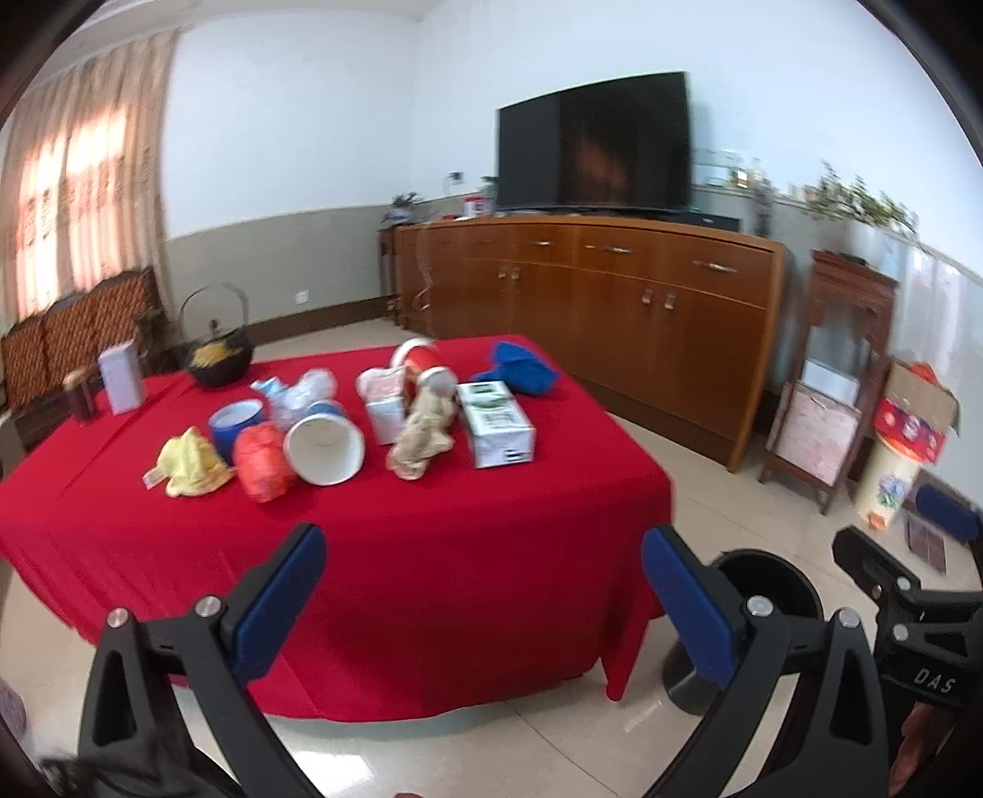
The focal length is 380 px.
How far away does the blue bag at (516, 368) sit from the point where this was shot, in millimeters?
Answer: 486 millimeters
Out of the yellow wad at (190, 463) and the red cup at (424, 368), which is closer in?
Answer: the yellow wad
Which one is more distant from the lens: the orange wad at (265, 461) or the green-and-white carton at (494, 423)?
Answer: the green-and-white carton
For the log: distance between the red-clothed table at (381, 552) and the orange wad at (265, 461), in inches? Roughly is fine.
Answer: 5 inches
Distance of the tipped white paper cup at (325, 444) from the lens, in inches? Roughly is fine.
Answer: 13 inches
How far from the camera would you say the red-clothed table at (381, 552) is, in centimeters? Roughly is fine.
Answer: 30 centimeters
